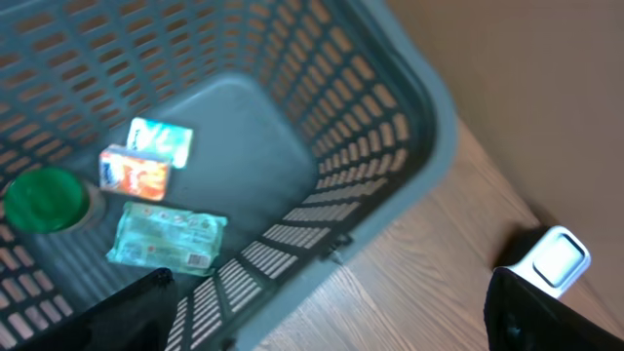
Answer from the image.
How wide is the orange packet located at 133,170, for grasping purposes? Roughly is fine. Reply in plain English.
My estimate is 55 mm.
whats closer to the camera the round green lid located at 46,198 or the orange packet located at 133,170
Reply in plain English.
I'd say the round green lid.
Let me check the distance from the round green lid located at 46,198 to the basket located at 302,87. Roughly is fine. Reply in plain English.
My estimate is 304 mm.
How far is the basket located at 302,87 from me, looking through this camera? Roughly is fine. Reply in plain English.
The depth is 405 mm.
